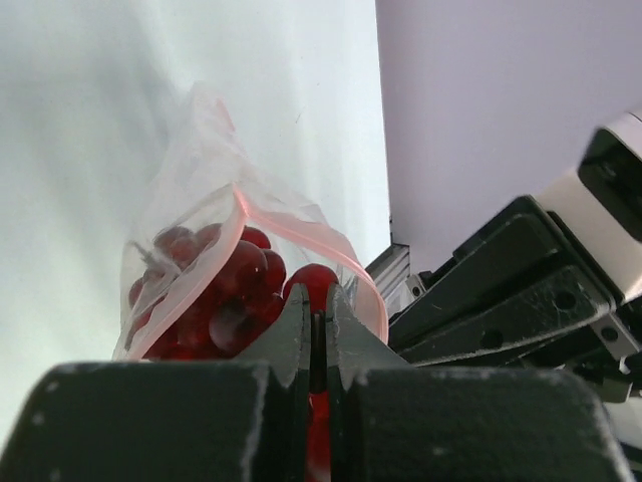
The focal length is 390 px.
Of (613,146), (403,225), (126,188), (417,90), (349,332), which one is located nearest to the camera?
(349,332)

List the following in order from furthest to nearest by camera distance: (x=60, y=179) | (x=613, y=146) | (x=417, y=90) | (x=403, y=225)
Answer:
(x=403, y=225) → (x=417, y=90) → (x=60, y=179) → (x=613, y=146)

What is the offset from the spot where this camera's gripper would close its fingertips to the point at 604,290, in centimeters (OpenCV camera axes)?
(11.5, 0.4, 0.6)

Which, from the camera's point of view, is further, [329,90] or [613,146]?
[329,90]

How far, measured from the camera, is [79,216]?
1.047 ft

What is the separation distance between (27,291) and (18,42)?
17.8cm

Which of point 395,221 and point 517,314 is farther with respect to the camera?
point 395,221

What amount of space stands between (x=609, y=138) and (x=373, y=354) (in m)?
0.142

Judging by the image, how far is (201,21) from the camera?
388 mm

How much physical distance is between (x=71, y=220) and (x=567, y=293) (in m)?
0.342

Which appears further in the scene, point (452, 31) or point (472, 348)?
point (452, 31)

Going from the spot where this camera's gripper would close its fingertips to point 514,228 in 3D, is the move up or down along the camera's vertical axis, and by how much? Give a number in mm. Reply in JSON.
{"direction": "up", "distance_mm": 21}

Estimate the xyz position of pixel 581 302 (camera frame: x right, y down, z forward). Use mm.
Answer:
(104, 27, 156)

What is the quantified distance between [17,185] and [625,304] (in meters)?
0.377

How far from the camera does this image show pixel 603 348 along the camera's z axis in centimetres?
18.0

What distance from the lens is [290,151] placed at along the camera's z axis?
0.524m

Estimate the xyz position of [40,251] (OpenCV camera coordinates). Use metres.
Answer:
(-0.217, 0.012, 0.299)

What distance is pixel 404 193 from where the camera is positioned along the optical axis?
87.8cm

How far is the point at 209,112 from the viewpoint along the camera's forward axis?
1.337 feet

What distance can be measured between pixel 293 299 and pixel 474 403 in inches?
3.63

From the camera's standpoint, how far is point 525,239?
17.2 cm

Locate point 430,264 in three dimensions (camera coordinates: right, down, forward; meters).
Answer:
(0.252, 0.065, 0.917)

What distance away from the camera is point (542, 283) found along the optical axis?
16.5 cm

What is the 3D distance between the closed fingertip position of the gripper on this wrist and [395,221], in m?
0.792

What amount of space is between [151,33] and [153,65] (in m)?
0.027

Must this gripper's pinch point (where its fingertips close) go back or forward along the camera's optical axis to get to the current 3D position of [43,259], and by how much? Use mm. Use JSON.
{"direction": "forward", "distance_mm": 152}

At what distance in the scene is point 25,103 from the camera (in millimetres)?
280
